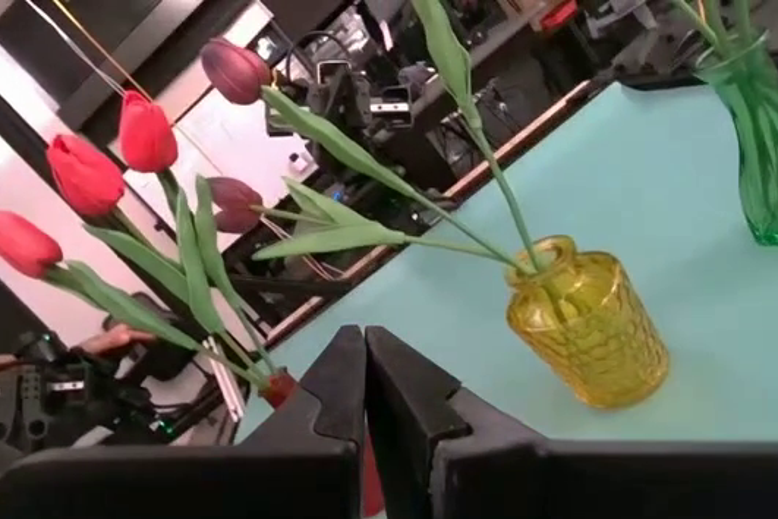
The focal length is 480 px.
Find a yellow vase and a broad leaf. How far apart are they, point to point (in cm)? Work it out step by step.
Yellow vase: at (578, 317), depth ≈ 26.0 cm
Broad leaf: at (158, 264), depth ≈ 29.1 cm
Gap in the image plane ≈ 24.2 cm
Depth gap = 29.1 - 26.0 = 3.1 cm
Total distance = sqrt(gap in the image plane^2 + depth gap^2) = sqrt(24.2^2 + 3.1^2) = 24.4 cm
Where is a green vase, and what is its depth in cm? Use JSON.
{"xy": [745, 79], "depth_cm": 25.5}
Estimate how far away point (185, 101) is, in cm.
352.2
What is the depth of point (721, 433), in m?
0.236
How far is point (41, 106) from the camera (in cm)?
345.9
